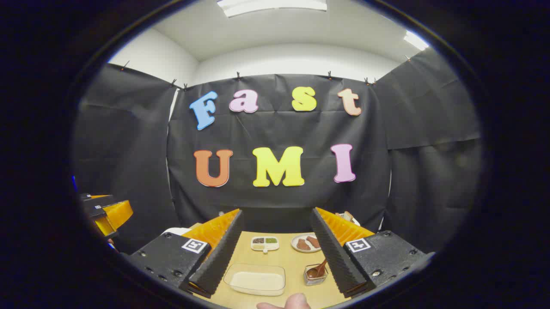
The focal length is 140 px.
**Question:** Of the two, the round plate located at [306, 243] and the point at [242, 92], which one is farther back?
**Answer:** The point at [242, 92]

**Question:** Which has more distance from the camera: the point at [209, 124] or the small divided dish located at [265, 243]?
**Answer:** The point at [209, 124]

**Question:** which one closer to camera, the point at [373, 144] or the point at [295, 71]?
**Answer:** The point at [373, 144]

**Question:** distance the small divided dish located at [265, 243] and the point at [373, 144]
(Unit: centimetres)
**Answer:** 114.7 cm

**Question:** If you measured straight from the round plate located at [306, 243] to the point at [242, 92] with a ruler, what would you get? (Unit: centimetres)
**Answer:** 136.3 cm

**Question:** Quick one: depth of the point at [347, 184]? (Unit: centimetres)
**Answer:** 91.8 cm

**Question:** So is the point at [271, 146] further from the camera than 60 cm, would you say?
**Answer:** Yes

